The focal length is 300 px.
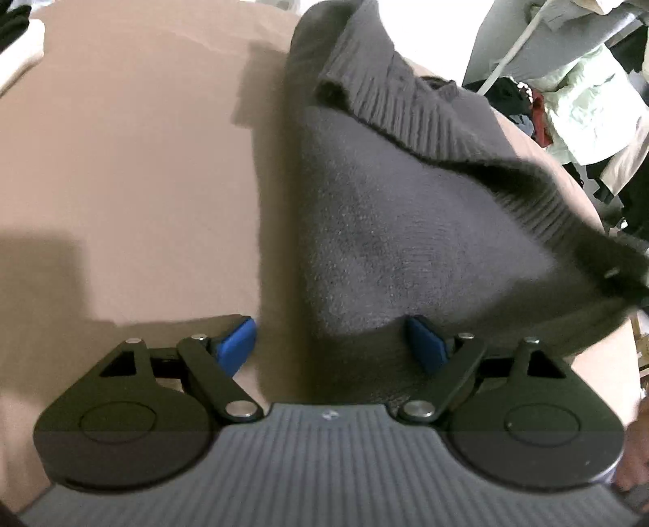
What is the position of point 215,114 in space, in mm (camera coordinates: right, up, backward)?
(-80, 108, -183)

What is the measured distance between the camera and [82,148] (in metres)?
0.13

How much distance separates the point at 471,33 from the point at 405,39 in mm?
167

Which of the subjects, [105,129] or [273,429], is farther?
[105,129]

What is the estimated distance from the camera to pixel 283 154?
0.19 meters

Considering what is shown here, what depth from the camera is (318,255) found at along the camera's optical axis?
137 millimetres

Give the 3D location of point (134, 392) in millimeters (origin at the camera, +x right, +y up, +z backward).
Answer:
(-50, -32, -61)

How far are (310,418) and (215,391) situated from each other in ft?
0.09

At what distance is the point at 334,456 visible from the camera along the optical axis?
0.05 metres

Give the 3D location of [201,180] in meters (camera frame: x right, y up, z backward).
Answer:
(-0.072, 0.050, -0.157)

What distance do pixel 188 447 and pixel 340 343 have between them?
8.5 centimetres

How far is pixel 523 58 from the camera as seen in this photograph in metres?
0.61

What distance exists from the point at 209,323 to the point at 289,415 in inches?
3.18

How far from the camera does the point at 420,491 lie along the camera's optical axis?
4.1 centimetres

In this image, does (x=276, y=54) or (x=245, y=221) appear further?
(x=276, y=54)

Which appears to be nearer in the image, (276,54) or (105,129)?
(105,129)

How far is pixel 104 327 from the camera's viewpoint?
0.352 ft

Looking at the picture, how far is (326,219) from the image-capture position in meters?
0.14

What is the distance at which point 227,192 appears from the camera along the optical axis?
160mm

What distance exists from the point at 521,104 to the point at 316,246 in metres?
1.01

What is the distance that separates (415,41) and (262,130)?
581mm

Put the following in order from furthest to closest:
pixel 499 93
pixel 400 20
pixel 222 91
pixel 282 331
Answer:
1. pixel 499 93
2. pixel 400 20
3. pixel 222 91
4. pixel 282 331

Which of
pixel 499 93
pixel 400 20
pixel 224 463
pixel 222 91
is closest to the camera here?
pixel 224 463
